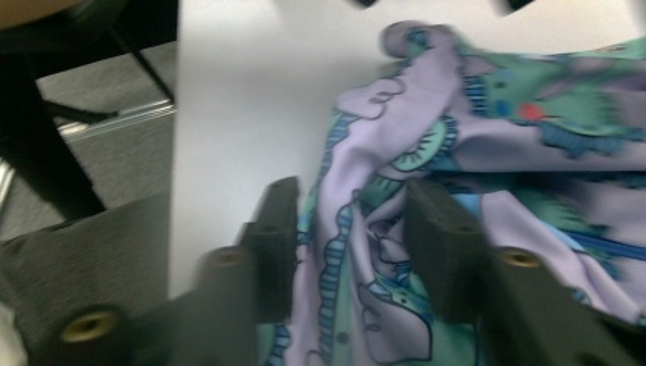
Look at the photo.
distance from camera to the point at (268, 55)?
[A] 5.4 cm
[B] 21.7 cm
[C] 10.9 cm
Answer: [B]
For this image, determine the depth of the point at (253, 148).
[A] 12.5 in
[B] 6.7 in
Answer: [B]
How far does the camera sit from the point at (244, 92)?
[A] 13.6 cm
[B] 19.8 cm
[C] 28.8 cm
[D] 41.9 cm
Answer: [B]
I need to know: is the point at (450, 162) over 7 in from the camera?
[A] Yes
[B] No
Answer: [B]
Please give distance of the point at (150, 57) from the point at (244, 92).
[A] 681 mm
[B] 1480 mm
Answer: [B]
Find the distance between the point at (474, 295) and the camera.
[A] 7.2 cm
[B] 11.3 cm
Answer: [A]
